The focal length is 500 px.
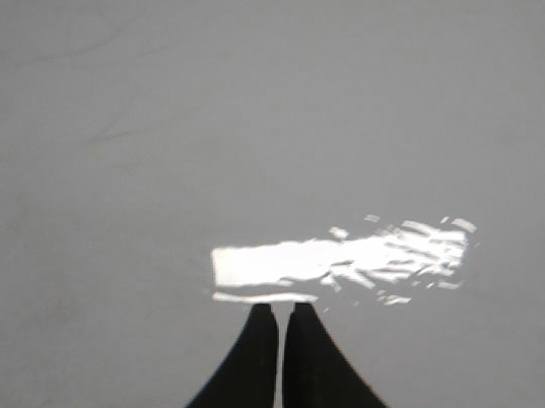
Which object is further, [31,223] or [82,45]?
[82,45]

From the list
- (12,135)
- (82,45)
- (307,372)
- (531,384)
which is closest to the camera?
(307,372)

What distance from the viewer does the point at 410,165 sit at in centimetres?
32.7

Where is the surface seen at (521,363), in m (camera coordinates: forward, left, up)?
(0.260, -0.128, -0.082)

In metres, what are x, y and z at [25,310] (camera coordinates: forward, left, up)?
(0.248, 0.119, -0.051)

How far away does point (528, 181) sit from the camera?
33.2 cm

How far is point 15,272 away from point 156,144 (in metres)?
0.107

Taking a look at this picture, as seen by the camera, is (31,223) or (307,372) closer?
(307,372)

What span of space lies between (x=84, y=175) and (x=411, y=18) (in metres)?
0.293

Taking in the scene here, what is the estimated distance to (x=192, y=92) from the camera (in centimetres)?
34.0

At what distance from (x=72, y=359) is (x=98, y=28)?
23.7 centimetres

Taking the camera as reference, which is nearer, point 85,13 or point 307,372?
point 307,372

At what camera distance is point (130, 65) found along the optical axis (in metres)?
0.347

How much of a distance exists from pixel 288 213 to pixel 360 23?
0.650ft

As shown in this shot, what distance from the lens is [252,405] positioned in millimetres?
74

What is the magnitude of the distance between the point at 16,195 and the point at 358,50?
10.24 inches

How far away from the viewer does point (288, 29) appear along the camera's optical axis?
15.36 inches

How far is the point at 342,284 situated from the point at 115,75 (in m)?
0.206

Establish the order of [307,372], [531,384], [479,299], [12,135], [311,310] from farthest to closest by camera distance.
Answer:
[12,135] → [479,299] → [531,384] → [311,310] → [307,372]

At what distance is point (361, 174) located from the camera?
12.53 inches

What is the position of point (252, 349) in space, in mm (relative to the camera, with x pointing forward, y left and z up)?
(90, 4, -26)

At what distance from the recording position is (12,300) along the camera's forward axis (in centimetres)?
25.0

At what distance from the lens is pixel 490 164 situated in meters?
0.336
